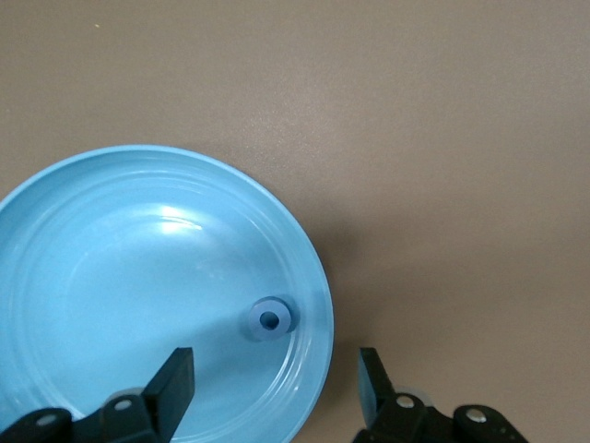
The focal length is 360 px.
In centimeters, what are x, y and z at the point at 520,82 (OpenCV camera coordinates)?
(13.5, -8.7, 21.5)

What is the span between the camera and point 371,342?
22.3cm

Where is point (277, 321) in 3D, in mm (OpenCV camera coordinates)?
(-12, 56, 209)

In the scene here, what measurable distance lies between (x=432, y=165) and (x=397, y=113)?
0.038m

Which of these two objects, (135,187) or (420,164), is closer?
(135,187)

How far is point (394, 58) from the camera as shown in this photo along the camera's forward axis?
0.685ft

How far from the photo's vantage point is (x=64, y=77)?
199mm

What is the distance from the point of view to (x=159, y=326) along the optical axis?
0.207 metres

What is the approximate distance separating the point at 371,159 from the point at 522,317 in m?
0.141

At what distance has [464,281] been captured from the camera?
0.733 ft

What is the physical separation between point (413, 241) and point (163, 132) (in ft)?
0.531

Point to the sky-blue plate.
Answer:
(111, 277)

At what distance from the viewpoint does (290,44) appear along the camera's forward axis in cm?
20.4

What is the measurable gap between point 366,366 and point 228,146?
140mm

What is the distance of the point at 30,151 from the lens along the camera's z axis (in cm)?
20.1

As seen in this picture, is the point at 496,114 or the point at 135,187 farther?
the point at 496,114

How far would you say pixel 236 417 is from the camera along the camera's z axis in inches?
8.32

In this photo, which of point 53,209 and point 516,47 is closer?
point 53,209
